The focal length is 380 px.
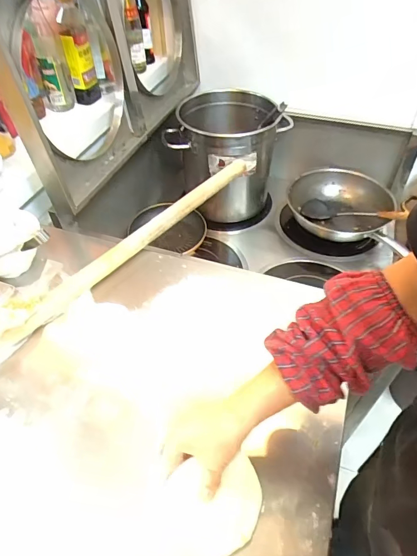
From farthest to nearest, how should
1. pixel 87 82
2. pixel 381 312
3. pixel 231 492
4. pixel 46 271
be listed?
pixel 87 82, pixel 46 271, pixel 231 492, pixel 381 312

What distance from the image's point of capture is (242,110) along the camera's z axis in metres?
1.259

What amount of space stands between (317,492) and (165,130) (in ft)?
3.357

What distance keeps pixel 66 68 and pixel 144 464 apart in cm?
92.5

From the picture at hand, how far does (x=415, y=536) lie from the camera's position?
1.029 feet

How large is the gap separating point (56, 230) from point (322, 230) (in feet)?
2.524

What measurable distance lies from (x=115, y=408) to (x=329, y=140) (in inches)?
41.76

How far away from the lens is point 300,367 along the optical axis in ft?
1.207

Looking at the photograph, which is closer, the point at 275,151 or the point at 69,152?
the point at 69,152

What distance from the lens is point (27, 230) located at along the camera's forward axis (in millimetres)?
685

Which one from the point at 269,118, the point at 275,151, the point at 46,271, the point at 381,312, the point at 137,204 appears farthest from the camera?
the point at 137,204

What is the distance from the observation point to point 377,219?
4.067ft

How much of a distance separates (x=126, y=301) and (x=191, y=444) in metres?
0.322

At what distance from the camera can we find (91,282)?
67.0cm

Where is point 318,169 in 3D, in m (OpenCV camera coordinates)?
(0.376, -0.372, 1.304)

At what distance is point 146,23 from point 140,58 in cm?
10.9

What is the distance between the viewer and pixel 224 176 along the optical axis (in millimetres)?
847

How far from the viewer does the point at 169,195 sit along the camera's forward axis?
138.8 cm

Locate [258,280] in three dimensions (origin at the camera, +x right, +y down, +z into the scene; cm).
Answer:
(9.5, 0.5, 72.8)

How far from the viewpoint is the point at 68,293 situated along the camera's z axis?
0.648 m

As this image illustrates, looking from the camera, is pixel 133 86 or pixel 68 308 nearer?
pixel 68 308

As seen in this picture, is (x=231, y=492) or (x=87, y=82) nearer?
(x=231, y=492)

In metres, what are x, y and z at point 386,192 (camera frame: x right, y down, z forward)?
(0.602, -0.289, 1.289)
